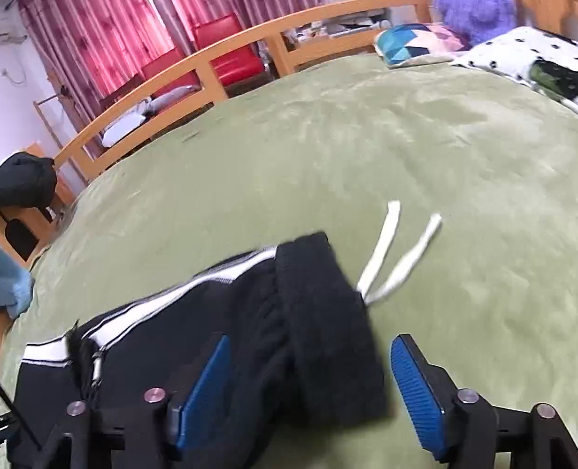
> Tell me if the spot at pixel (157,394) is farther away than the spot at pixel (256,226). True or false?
False.
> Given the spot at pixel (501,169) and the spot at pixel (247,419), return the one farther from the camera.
Farther: the spot at pixel (501,169)
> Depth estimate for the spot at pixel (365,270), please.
Approximately 272mm.
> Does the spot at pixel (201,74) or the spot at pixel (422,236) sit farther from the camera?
The spot at pixel (201,74) is the farther one.
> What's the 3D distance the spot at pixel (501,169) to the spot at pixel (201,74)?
Roughly 1019mm.
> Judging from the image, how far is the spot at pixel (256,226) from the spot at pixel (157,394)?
332mm
